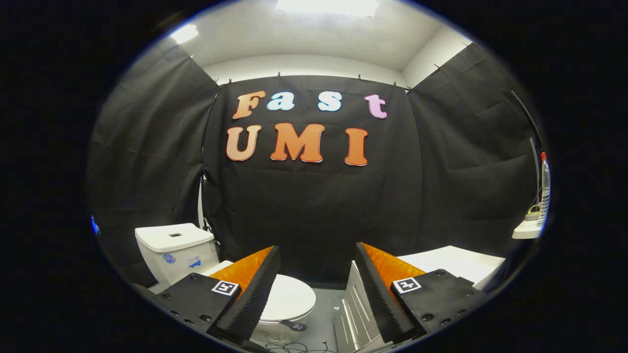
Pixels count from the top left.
(1) Please tell me the depth of point x=292, y=79 as seen from the camera. Give it in centimetres. Write numbers in words.
Solution: one hundred fourteen centimetres
(2) Distance of point x=220, y=229 from the lens, in centimetres? Write numbers in words.
Solution: one hundred sixteen centimetres
(3) Could you estimate how far point x=283, y=74 is from the camera, in centimetres? Write numbers in words.
Solution: one hundred twenty-eight centimetres
(4) What is the true 3D distance from point x=408, y=241 to point x=292, y=79, in centimetres? Write numbers in words.
Solution: one hundred eighty-six centimetres
(5) Please give distance of point x=307, y=255 from point x=220, y=229. Give it in centimetres. Write numbers in words.
Solution: eighty centimetres
(6) How far does point x=307, y=255 lie from the point of view of this shot, in centimetres? Write numbers in words.
Solution: one hundred nine centimetres
(7) Has point x=258, y=189 got more than 50 centimetres of space between it and the camera? (yes/no)
Solution: yes
